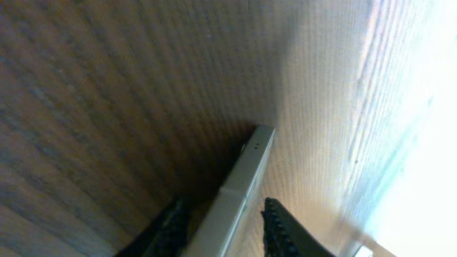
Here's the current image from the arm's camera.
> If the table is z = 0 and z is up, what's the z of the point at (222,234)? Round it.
Its height is 3 cm.
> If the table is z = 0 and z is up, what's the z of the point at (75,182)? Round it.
It's 0 cm up.
